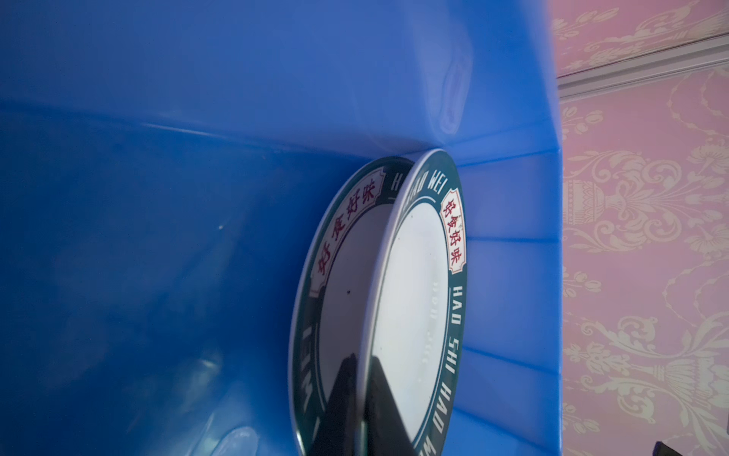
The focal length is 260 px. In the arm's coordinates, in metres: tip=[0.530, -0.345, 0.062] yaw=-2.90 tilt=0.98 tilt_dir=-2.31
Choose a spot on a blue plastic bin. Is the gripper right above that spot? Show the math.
Blue plastic bin: pixel (180, 284)
Spot straight below the gripper: (323, 355)
Error right in the image ≈ -0.045 m
Error up in the image ≈ 0.033 m
Image right, in the arm's axes = (cos(yaw), sin(yaw)) = (cos(-2.90), sin(-2.90)) = (-0.971, -0.239)
Image up, in the arm's axes = (-sin(yaw), cos(yaw)) = (0.239, -0.971)
Move = error right · image right + error up · image up = -0.045 · (-0.971, -0.239) + 0.033 · (0.239, -0.971) = (0.052, -0.021) m
Goal = tip + move = (0.530, -0.345) + (0.052, -0.021) = (0.582, -0.366) m
Distance to move = √(0.052² + (-0.021)²) = 0.056 m
Lined up (within 0.02 m)? 0.056 ≥ 0.02, so no
